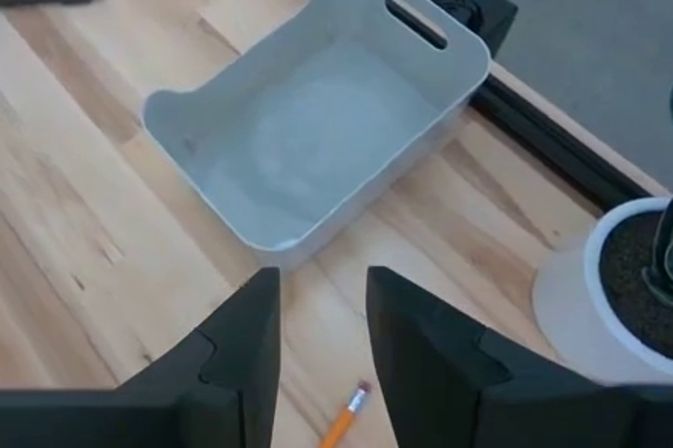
Is the list [the pencil @ <346, 416>, the potted plant @ <649, 289>] already sorted by image x from smallest to largest, with x growing rightward? -> yes
If the potted plant @ <649, 289> and the pencil @ <346, 416> traded places, would the pencil @ <346, 416> then be on the left or right of the potted plant @ <649, 289> in the photo? -> right
